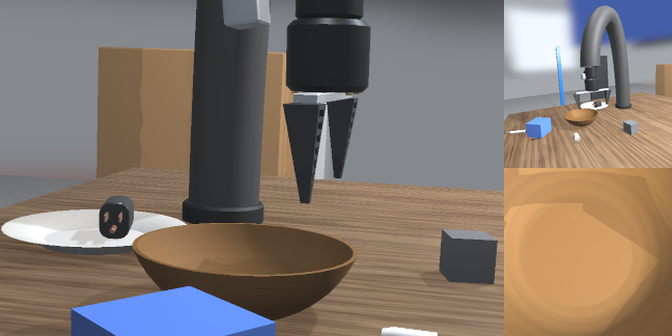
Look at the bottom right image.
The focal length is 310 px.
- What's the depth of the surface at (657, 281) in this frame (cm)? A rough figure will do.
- approximately 17 cm
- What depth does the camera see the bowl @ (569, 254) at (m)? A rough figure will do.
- approximately 0.19 m
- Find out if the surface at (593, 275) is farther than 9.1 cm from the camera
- yep
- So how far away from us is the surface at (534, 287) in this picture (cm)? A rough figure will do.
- approximately 19 cm
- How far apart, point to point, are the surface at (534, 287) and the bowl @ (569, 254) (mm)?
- approximately 29 mm
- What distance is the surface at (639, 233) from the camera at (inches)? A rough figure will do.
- approximately 7 in
